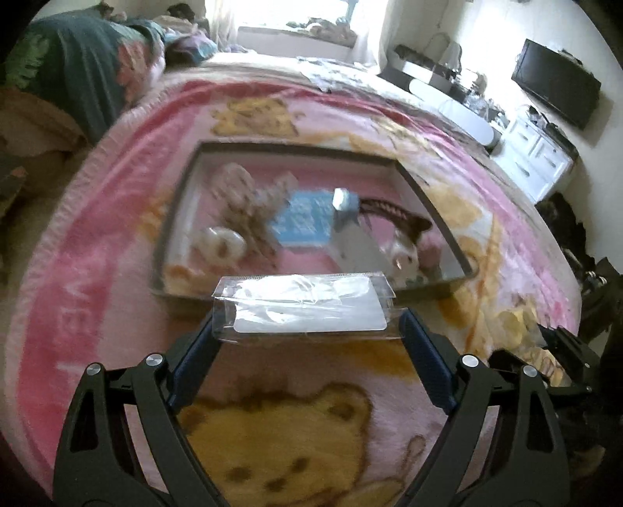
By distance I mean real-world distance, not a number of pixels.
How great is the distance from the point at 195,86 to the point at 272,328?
632 mm

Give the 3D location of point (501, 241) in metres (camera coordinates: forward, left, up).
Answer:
(0.362, -0.374, 0.013)

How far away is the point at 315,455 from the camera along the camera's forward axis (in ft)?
0.39

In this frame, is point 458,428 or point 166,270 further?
point 166,270

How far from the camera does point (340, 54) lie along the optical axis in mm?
2094

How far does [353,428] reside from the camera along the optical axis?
0.14m

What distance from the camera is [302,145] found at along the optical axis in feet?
1.03

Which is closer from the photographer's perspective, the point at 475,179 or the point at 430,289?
the point at 430,289

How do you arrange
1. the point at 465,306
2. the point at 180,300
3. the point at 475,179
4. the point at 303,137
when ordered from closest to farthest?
the point at 180,300 < the point at 465,306 < the point at 303,137 < the point at 475,179

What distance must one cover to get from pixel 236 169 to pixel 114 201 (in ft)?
0.58

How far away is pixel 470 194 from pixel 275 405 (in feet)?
1.78

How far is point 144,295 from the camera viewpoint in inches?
6.62

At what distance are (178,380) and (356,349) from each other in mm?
149

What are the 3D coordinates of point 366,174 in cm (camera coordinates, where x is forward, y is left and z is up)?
(36.0, -8.7, 11.7)

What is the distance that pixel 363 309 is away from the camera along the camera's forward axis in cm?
11.0

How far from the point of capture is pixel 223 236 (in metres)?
0.18

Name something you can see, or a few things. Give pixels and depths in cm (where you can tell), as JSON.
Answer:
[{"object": "cardboard box", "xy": [421, 196], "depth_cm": 30.6}, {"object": "clear glossy plastic sleeve", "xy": [306, 308]}]

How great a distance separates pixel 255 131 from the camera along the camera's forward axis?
38.6cm
